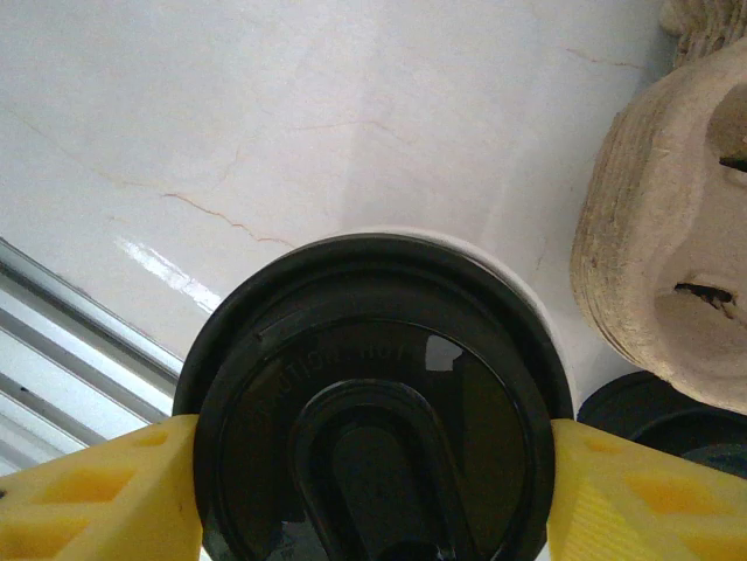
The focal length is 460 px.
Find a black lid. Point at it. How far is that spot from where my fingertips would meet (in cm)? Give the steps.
Where the fingertips would meet: pixel (377, 444), depth ≈ 9.4 cm
Black lid: pixel (375, 385), depth ≈ 8.1 cm
Ahead = object depth - fingertip depth = 8.1 - 9.4 = -1.3 cm
Right of the fingertips ≈ -0.1 cm
Down from the fingertips ≈ -1.5 cm
Distance = √(ahead² + right² + down²) = √((-1.3)² + (-0.1)² + (-1.5)²) = 2.0 cm
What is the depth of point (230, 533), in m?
0.083
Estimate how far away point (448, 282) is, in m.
0.094
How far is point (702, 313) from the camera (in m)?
0.155
